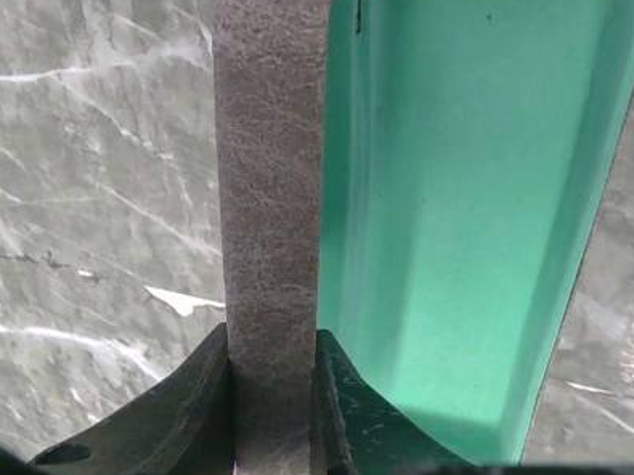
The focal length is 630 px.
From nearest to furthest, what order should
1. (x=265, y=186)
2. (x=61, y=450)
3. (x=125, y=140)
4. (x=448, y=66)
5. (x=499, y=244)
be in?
1. (x=61, y=450)
2. (x=265, y=186)
3. (x=448, y=66)
4. (x=499, y=244)
5. (x=125, y=140)

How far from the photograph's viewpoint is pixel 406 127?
173 mm

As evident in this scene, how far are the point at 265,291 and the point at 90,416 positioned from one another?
0.215 m

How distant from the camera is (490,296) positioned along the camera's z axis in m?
0.195

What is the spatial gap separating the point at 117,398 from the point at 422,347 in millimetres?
143

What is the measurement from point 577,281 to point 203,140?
124mm

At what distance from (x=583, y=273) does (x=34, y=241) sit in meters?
0.201

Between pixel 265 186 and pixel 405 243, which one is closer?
pixel 265 186

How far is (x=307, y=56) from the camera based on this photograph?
0.087 metres

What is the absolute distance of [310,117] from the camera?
0.091 metres

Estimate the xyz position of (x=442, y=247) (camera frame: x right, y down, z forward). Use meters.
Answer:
(0.038, 0.003, 0.191)

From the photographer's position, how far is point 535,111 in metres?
0.165

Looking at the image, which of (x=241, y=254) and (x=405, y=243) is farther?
(x=405, y=243)

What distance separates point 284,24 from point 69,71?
0.148 meters

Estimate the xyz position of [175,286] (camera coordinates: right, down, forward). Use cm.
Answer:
(-5.3, 1.9, 23.6)

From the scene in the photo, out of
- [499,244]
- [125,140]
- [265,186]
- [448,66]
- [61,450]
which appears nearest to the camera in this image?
[61,450]

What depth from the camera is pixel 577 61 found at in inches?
6.15

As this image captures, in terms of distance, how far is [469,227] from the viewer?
7.29 inches

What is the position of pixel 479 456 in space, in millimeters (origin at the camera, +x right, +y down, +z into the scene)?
(57, 77, 219)

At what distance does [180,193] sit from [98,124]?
0.119 ft

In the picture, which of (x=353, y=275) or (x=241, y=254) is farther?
(x=353, y=275)

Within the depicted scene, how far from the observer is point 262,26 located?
3.41 inches

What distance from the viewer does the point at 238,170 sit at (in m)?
0.096
